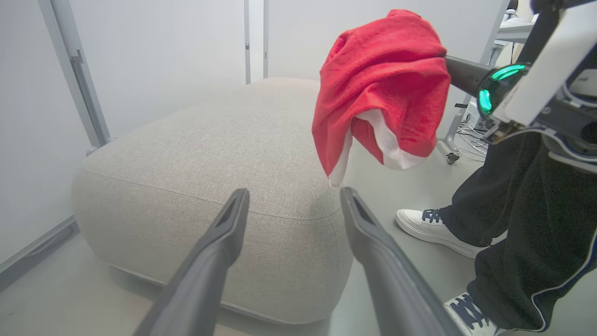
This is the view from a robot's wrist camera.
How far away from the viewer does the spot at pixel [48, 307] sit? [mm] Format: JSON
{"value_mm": 477}
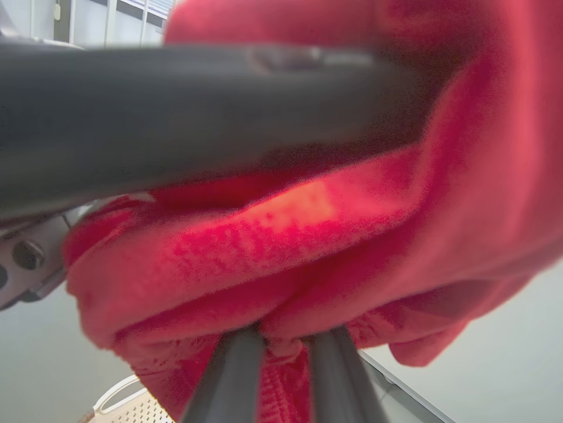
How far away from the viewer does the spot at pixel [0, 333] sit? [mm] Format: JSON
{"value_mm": 570}
